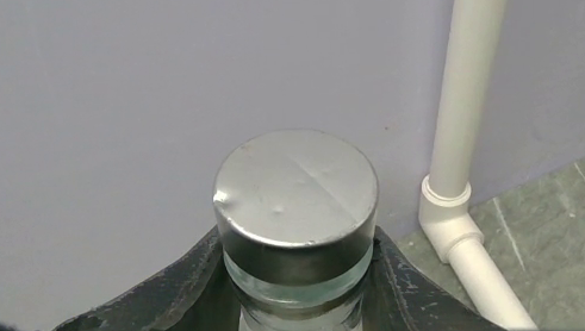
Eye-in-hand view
1. How far into the scene is the spot at pixel column 390, row 268, counting from the camera?
Its depth is about 4.1 inches.
2. What's the depth of the spot at pixel column 156, row 74 in this frame?
I'd say 9.3 inches.
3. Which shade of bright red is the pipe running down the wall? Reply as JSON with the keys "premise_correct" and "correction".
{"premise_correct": false, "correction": "The pipe is white or cream, not red."}
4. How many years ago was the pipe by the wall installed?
Can't tell from the photo.
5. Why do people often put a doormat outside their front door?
It lets people wipe dirt and water off their shoes before going inside.
6. Which sits closer to the camera, the spot at pixel column 291, row 244 or the spot at pixel column 318, row 330, in this frame?
The spot at pixel column 291, row 244 sits closer.
7. Verify: the silver cap @ column 296, row 187 has smaller depth from the camera than the spot at pixel column 414, row 73. (yes/no)
Yes.
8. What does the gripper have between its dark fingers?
It is holding a clear, rounded container with a shiny silver top.
